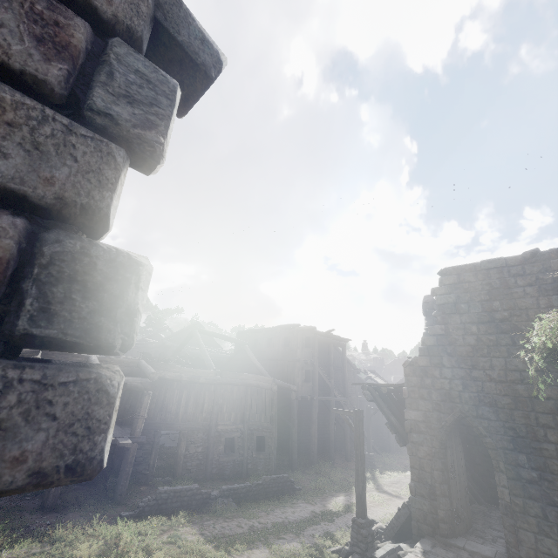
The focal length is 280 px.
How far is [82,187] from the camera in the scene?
971 mm

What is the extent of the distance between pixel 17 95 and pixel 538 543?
13.8 m

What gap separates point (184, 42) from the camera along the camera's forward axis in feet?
4.78

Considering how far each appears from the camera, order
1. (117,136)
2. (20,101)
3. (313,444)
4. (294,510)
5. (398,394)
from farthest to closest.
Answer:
(313,444)
(398,394)
(294,510)
(117,136)
(20,101)

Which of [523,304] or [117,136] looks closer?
[117,136]

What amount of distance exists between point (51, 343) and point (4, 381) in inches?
5.2

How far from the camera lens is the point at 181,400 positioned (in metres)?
15.9

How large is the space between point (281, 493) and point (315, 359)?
1082cm

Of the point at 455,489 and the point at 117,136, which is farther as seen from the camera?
the point at 455,489

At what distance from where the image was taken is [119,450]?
1330 cm

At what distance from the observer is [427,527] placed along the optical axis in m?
9.87

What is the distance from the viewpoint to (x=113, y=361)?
14109 mm

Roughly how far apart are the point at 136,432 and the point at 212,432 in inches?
210

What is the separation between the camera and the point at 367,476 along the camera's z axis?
2069cm

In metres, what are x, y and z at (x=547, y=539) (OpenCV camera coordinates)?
(7.74, 7.48, 8.02)

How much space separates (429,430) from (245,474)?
11.8 metres

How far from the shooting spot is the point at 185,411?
622 inches

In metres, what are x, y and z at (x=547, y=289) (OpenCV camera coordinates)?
(9.24, 0.34, 9.59)

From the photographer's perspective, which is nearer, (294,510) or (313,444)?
(294,510)

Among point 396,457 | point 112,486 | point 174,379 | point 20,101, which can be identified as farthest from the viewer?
point 396,457

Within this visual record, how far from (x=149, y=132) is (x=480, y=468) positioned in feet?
61.5

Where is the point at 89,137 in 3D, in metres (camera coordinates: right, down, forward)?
(-0.69, -0.52, 1.02)

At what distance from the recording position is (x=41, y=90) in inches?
37.9
